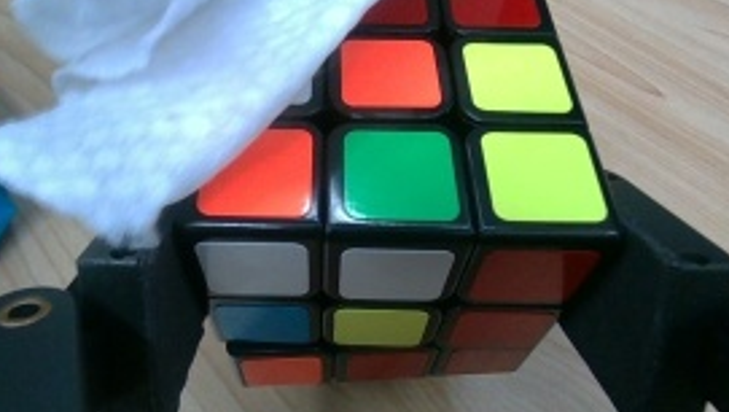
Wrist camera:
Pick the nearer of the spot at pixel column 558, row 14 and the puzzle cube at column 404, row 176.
The puzzle cube at column 404, row 176, by the look of it.
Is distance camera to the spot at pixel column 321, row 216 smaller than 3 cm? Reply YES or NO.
NO
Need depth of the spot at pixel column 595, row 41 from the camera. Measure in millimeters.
About 228 mm.
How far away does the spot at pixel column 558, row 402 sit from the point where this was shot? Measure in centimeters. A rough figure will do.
It's about 15 cm away.
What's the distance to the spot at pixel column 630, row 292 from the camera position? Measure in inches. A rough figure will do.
Roughly 3 in from the viewpoint.
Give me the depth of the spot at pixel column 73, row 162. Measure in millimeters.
The spot at pixel column 73, row 162 sits about 64 mm away.
